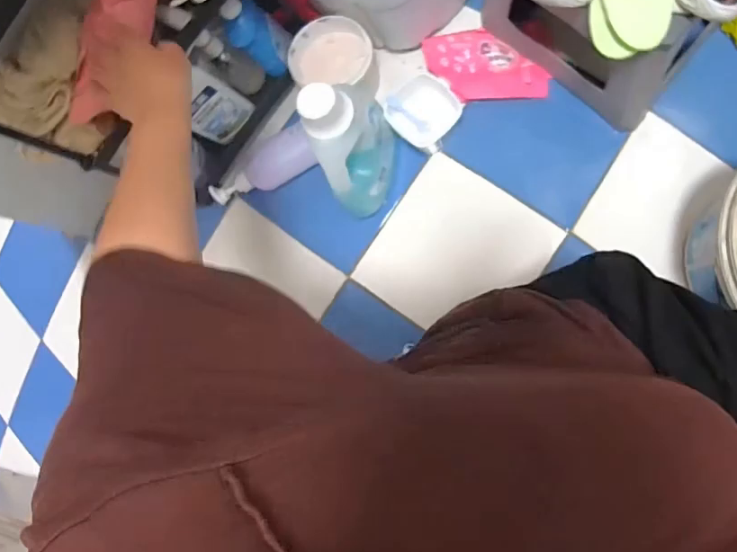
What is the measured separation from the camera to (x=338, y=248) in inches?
35.33

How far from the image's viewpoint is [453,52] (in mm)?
831

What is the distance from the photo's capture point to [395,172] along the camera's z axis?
2.797 feet

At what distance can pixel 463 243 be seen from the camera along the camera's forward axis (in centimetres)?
82.6

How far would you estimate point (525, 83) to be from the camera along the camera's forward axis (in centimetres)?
80.5

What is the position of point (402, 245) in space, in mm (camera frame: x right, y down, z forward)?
(53, -48, 853)

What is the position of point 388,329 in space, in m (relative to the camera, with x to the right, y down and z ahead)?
(0.029, 0.079, 0.816)

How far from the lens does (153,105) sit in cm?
47.3

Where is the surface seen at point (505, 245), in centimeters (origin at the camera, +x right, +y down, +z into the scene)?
(20.2, -4.6, 80.7)

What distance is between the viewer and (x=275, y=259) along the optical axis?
875mm

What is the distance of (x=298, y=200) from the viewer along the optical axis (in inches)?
35.59

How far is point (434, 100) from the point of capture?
0.793 metres
